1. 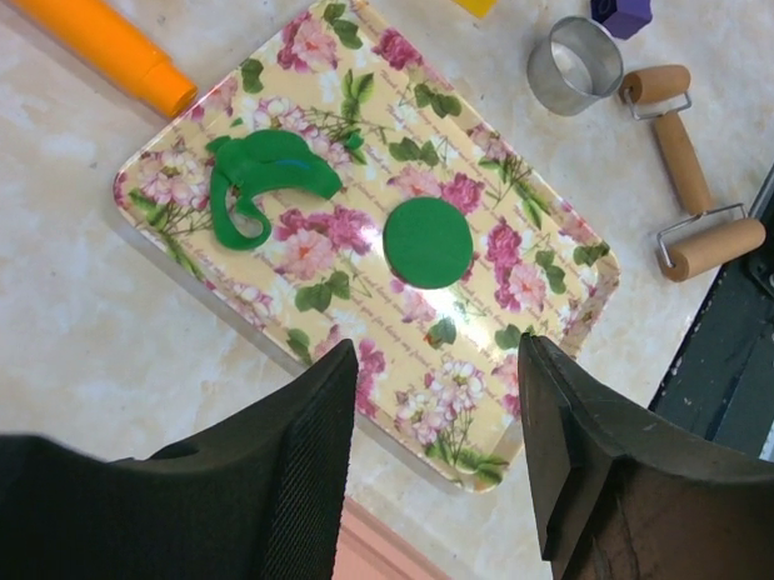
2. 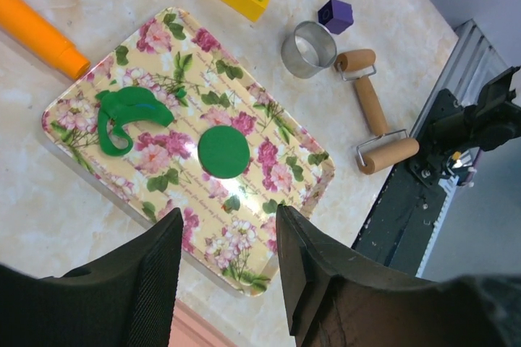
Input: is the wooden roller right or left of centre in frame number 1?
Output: Right.
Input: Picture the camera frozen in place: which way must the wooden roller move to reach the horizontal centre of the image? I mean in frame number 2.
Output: Left.
